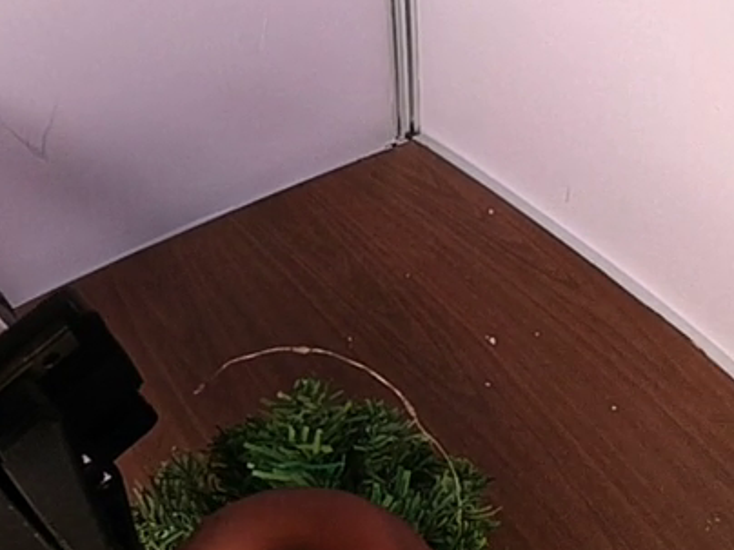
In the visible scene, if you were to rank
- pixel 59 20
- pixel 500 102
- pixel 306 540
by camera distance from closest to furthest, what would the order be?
1. pixel 306 540
2. pixel 59 20
3. pixel 500 102

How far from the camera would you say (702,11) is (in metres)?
0.471

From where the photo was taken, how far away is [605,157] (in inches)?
25.57

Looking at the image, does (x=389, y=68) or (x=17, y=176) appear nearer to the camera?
(x=17, y=176)

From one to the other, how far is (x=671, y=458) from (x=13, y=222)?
30.00 inches

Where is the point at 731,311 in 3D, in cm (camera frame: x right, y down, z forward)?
(38.2, 3.3, 56.9)

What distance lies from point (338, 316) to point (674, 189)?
0.377 meters

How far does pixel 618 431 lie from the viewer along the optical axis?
517 millimetres

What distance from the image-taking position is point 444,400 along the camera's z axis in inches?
21.78

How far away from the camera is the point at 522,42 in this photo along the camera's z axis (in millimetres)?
682

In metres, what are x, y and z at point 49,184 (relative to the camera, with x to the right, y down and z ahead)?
(-0.380, -0.114, 0.672)

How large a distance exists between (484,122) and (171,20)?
0.422 meters

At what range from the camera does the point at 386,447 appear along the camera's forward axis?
0.876 feet

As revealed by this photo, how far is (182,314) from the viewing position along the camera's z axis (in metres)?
0.648

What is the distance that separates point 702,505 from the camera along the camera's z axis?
0.454 metres

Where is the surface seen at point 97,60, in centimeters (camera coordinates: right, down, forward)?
(-30.3, -25.1, 63.0)

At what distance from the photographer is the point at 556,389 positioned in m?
0.557

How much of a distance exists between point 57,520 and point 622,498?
46.3cm

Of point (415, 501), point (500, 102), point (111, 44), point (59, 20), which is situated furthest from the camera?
point (500, 102)

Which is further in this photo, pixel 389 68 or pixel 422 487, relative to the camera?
pixel 389 68

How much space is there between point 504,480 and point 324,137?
57.1cm

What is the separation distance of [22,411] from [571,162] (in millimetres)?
670
